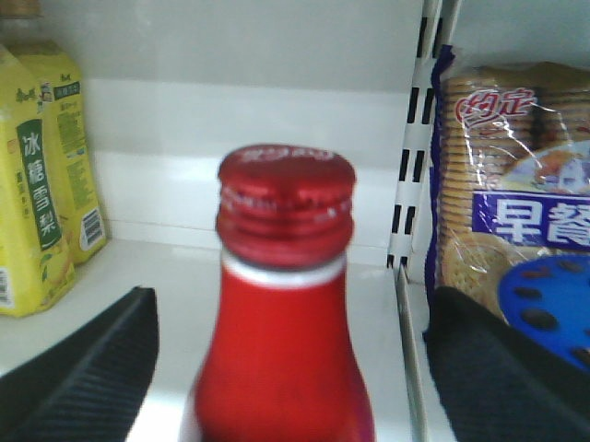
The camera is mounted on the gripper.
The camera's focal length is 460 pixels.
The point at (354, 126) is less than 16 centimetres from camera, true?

no

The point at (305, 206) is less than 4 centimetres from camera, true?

no

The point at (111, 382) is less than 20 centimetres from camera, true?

yes

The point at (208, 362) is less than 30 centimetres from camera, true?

yes

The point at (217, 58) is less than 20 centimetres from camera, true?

no

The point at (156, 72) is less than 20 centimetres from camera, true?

no

